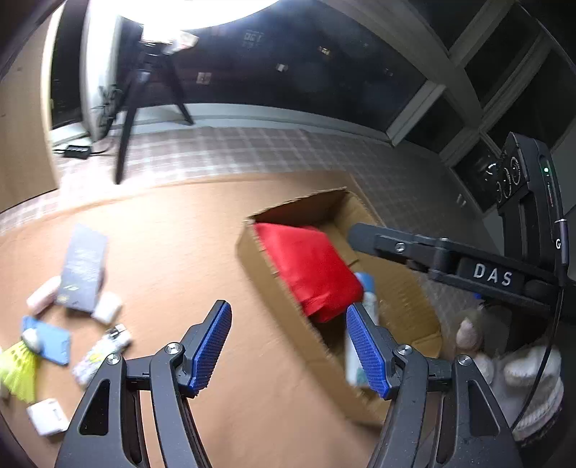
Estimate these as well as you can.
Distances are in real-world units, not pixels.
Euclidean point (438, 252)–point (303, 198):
18 cm
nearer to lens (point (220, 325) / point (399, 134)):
Point (220, 325)
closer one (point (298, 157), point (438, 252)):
Point (438, 252)
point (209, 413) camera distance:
16 cm
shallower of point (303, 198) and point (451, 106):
Point (303, 198)
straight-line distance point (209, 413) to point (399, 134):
93 cm
